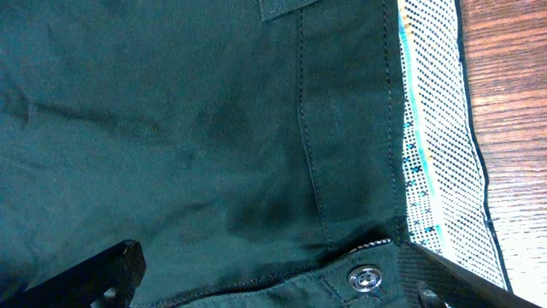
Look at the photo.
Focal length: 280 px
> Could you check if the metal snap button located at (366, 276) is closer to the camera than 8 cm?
No
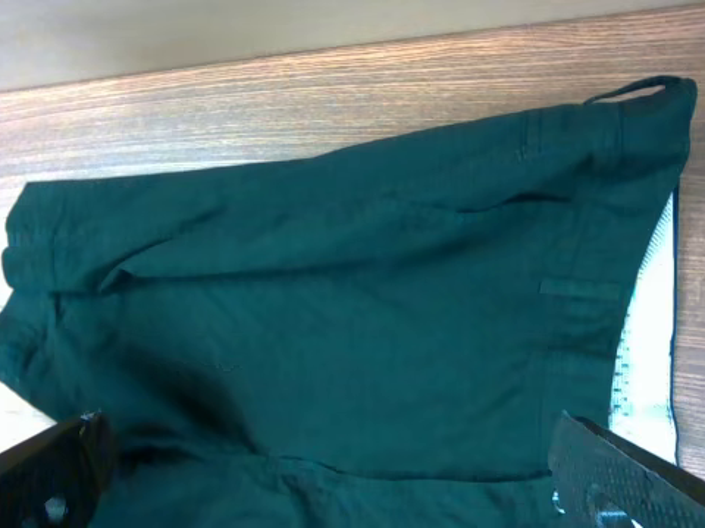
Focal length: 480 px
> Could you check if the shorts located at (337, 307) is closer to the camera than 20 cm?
No
